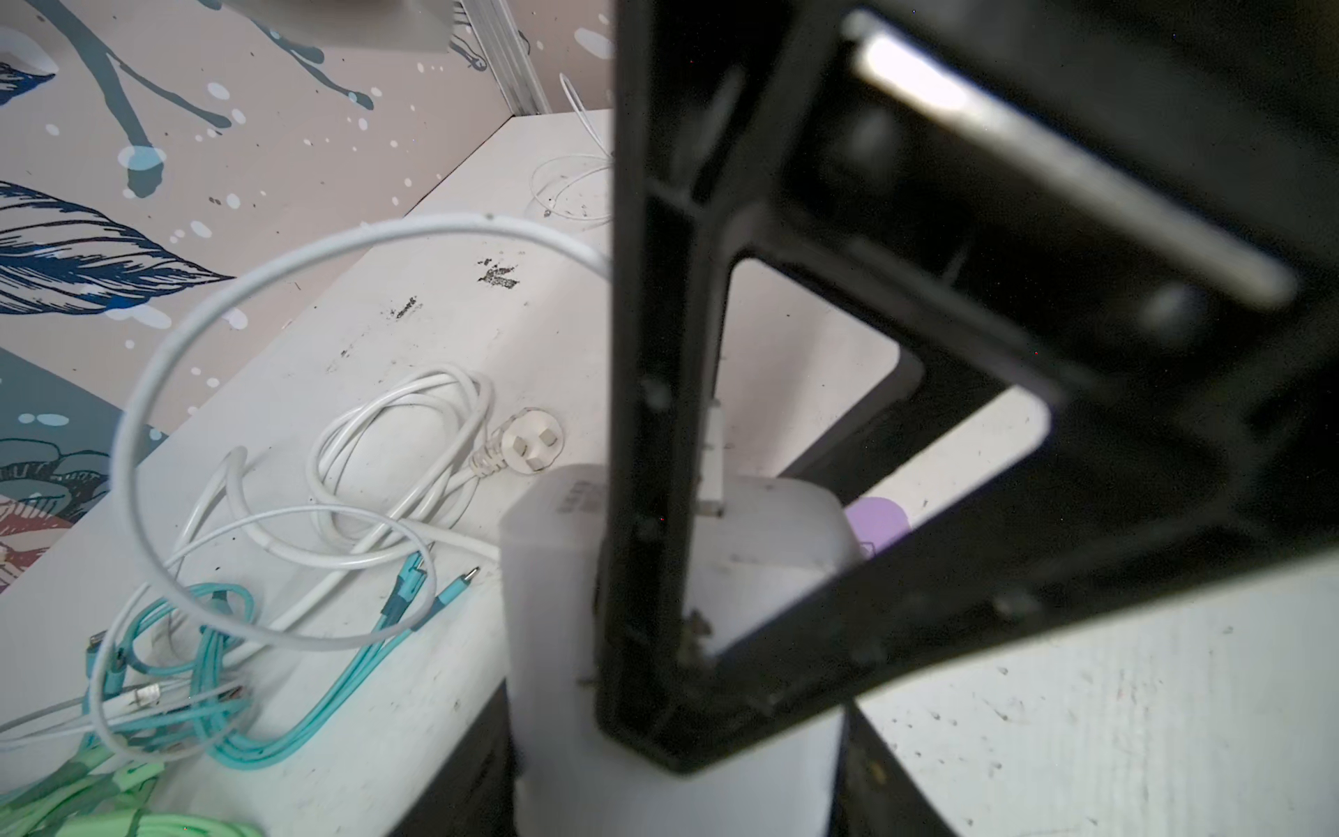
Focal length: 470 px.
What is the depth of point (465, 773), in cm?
6.6
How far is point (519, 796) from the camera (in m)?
0.078
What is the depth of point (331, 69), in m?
0.503
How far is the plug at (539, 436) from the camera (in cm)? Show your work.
True span ≈ 3.5 cm
Edges: (503, 455), (561, 426)
Span in the image = sqrt((561 - 503)^2 + (455 - 426)^2) = 65 px
Distance = focal length * true span / span in the image = 470 * 3.5 / 65 = 25.3 cm
